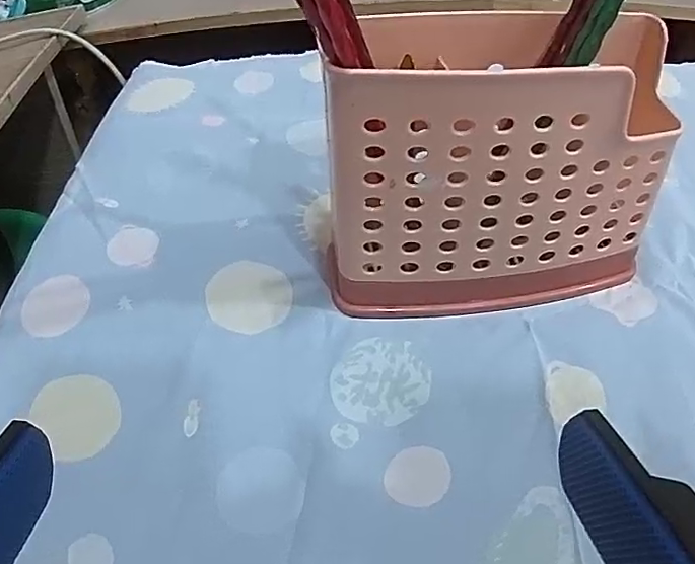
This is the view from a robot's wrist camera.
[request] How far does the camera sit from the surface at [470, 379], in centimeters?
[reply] 30.8 cm
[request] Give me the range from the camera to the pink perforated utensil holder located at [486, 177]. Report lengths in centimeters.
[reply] 27.8 cm
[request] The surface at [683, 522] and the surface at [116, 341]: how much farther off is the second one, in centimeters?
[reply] 25.3 cm
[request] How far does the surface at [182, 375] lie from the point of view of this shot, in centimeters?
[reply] 31.4 cm
